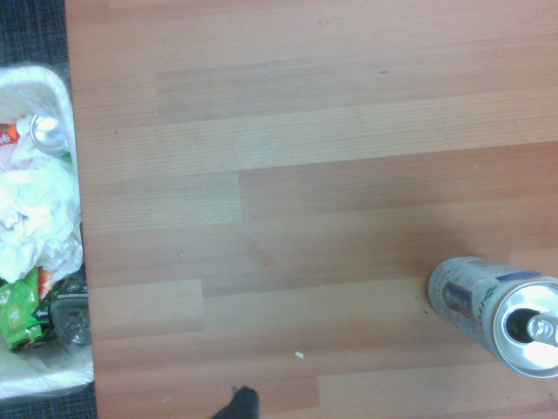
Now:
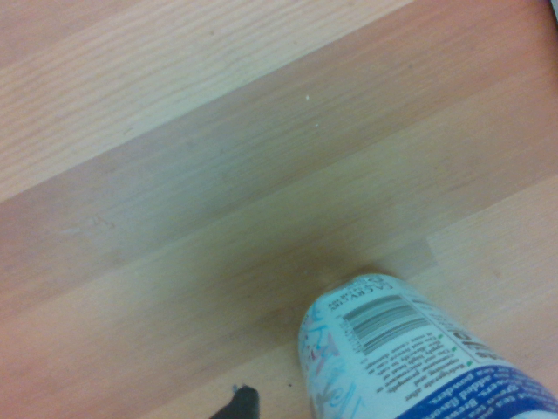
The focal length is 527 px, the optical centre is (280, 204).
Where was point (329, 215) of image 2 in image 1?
[465, 223]
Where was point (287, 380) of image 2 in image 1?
[416, 295]
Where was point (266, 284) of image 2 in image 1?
[423, 245]
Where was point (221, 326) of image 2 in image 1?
[394, 256]
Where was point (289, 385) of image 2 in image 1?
[416, 298]
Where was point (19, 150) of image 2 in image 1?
[337, 142]
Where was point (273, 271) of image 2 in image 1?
[428, 240]
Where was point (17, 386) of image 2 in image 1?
[292, 246]
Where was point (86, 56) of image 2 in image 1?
[383, 113]
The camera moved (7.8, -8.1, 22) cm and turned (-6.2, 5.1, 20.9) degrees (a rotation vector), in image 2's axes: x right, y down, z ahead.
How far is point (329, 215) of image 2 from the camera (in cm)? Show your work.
In image 1: (465, 223)
Lens distortion: small
With the camera's turn undone = (465, 223) rotated by (6.2, -5.1, -20.9) degrees = (401, 110)
Disparity in y = 110 - 215 = -105 px
Pixels from centre = 110 - 204 = -94 px
Depth = (focal length * move down - pixels from centre * move ahead) / disparity = (527 * (-8.1) - (-94) * 22) / (-105) = (-4268.7 - (-2068)) / (-105) = -2200.7 / (-105) = 21.0 cm
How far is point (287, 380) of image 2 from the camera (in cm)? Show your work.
In image 1: (416, 295)
Lens distortion: small
With the camera's turn undone = (416, 295) rotated by (6.2, -5.1, -20.9) degrees = (380, 193)
Disparity in y = 193 - 380 = -187 px
Pixels from centre = 193 - 204 = -11 px
Depth = (focal length * move down - pixels from centre * move ahead) / disparity = (527 * (-8.1) - (-11) * 22) / (-187) = (-4268.7 - (-242)) / (-187) = -4026.7 / (-187) = 21.5 cm
